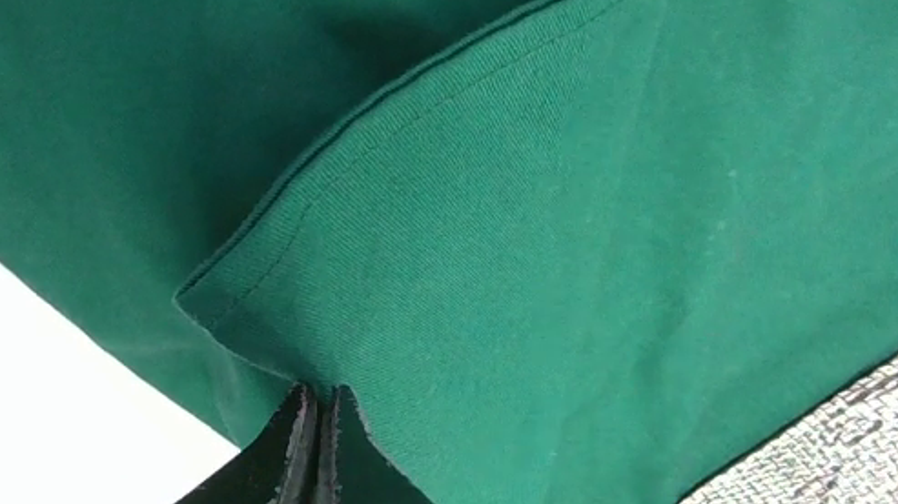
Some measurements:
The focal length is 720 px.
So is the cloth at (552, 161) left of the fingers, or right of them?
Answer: right
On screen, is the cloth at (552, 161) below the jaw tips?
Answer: nope
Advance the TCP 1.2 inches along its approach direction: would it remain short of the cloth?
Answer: yep
